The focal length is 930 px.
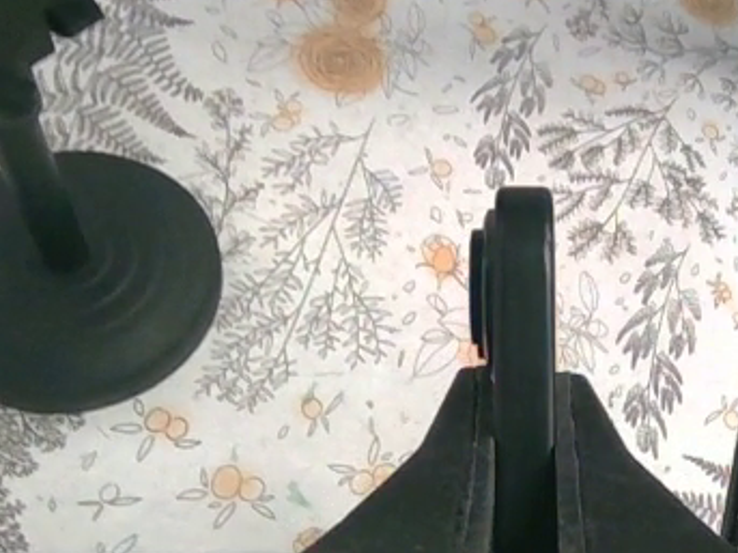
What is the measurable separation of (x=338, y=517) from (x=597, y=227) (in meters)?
0.181

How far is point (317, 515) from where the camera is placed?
368 mm

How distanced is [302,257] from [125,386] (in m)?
0.090

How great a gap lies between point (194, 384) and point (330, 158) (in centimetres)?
12.3

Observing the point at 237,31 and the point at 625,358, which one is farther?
the point at 237,31

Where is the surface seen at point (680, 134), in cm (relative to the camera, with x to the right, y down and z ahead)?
(16.3, -7.5, 46.6)

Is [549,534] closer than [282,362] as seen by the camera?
Yes

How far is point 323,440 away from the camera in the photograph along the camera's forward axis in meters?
0.382

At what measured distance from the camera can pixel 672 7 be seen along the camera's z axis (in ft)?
1.663

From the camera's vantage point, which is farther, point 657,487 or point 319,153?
point 319,153

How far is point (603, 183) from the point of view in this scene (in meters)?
0.448

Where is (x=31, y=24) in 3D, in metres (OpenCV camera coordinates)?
(-0.077, -0.059, 0.233)

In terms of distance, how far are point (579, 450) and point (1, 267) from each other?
33.0 cm

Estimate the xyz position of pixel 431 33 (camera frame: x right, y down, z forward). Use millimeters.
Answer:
(33, -126, 482)

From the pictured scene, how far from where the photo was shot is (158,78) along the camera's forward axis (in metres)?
0.456

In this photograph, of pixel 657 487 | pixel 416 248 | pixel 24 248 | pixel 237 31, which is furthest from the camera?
pixel 237 31

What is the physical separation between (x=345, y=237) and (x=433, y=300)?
0.160 feet

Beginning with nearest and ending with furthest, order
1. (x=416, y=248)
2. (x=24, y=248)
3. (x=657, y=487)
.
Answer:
1. (x=657, y=487)
2. (x=24, y=248)
3. (x=416, y=248)

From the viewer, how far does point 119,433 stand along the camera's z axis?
379mm

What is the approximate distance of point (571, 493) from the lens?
91 mm

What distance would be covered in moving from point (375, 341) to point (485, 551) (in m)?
0.323

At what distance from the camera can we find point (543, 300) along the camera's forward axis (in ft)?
0.367

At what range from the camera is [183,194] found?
0.415 m
